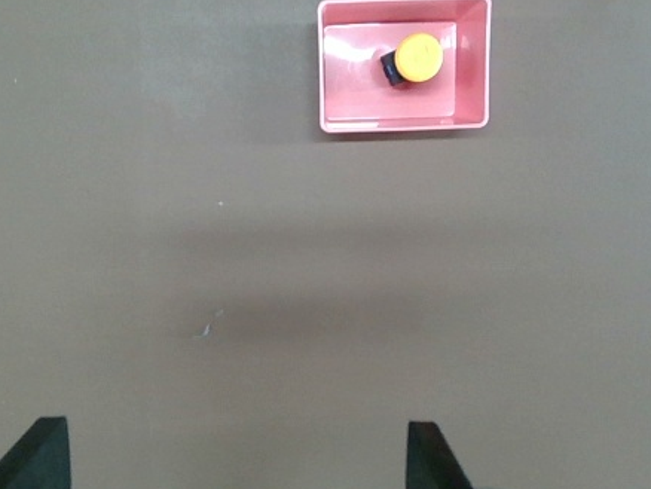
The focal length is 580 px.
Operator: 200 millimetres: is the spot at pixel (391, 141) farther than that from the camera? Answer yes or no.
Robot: Yes
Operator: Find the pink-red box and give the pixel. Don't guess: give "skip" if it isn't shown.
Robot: (471, 63)
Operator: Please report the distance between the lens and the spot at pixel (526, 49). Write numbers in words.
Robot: Five hundred sixty-one millimetres
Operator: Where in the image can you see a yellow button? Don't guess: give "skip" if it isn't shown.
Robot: (419, 58)
